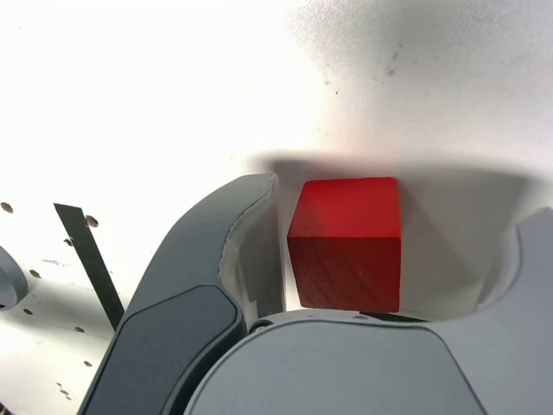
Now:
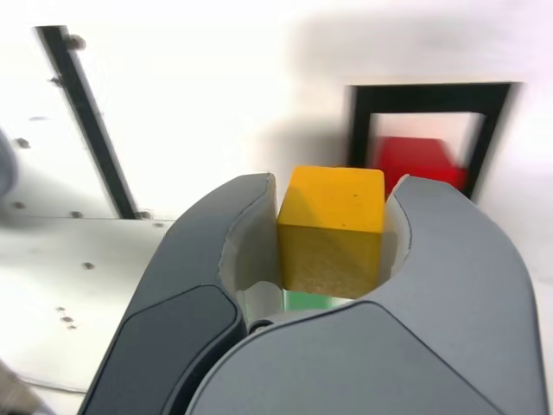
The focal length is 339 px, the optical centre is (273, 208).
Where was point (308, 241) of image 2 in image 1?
moved
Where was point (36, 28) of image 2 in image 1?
[55, 205]
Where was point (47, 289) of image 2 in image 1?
[47, 369]
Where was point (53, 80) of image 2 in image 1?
[65, 241]
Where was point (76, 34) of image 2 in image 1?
[90, 215]
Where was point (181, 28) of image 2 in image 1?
hidden
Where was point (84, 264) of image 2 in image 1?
[83, 362]
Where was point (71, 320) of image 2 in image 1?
[66, 393]
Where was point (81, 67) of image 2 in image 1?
[92, 237]
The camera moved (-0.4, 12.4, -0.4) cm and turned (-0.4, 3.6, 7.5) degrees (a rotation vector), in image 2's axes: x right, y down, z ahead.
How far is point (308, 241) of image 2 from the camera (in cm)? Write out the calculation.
Same point in image 1: it moved, so can't triangulate
Depth by eye: about 11.7 cm
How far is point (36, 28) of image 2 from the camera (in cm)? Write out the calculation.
Same point in image 1: (55, 205)
Lens distortion: small
Corrected for the turn = (55, 205) rotated by (0.4, -3.6, -7.5) degrees = (25, 234)
Disparity in y = 234 - 28 = 206 px
Pixels from centre = 234 - 208 = 26 px
Depth = (focal length * move down - pixels from centre * move ahead) / disparity = (339 * 12.4 - 26 * (-0.4)) / 206 = (4203.6 - (-10.4)) / 206 = 4214 / 206 = 20.5 cm
